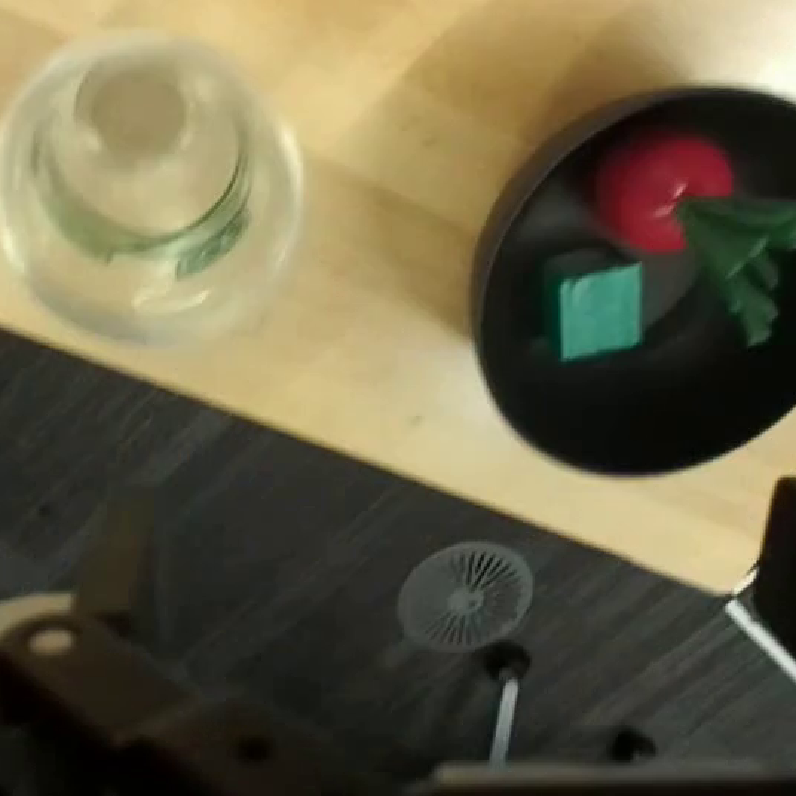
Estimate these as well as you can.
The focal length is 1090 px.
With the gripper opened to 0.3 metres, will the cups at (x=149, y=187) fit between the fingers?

yes

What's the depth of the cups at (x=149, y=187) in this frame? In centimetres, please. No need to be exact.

45

